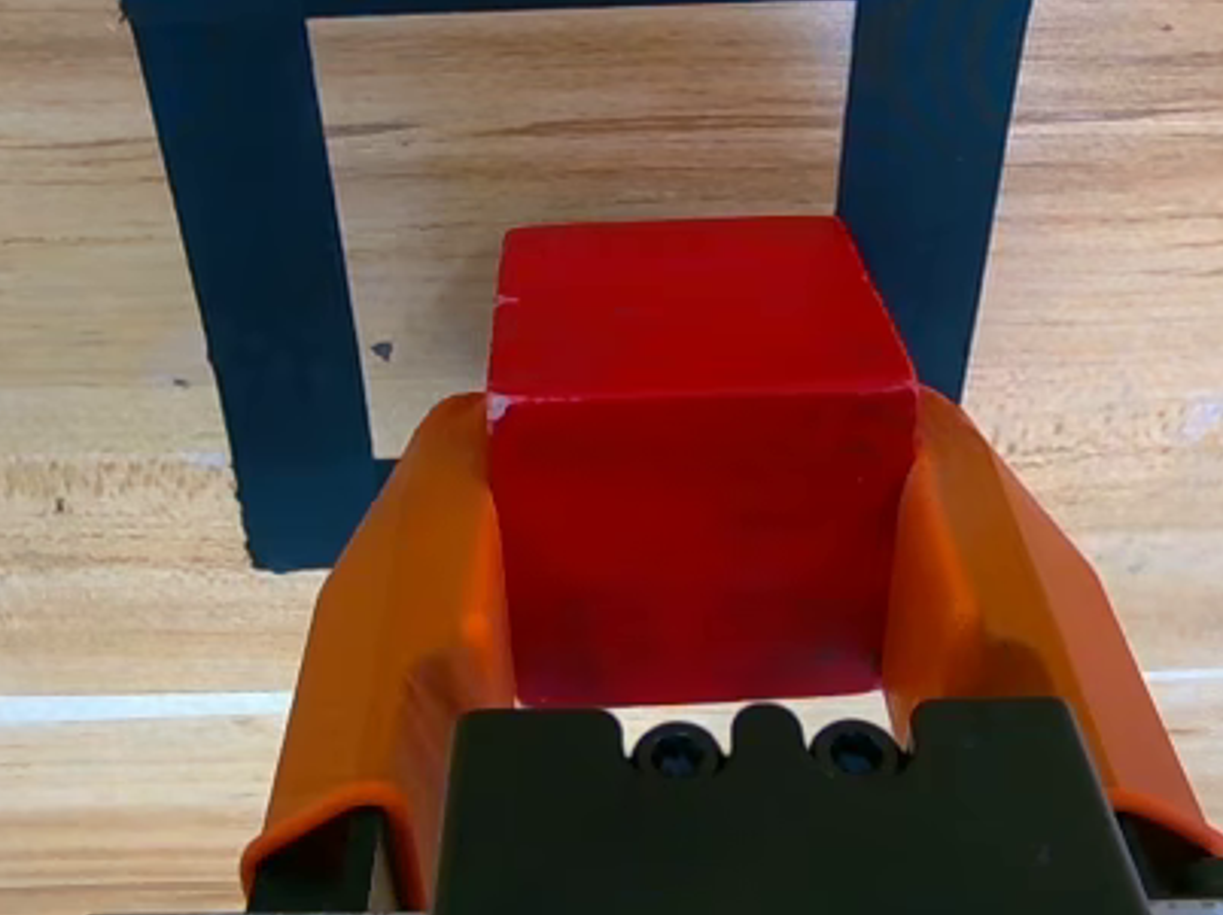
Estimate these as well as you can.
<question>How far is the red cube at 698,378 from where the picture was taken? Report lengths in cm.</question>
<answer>10.9</answer>
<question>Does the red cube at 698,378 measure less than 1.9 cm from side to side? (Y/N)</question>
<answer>N</answer>
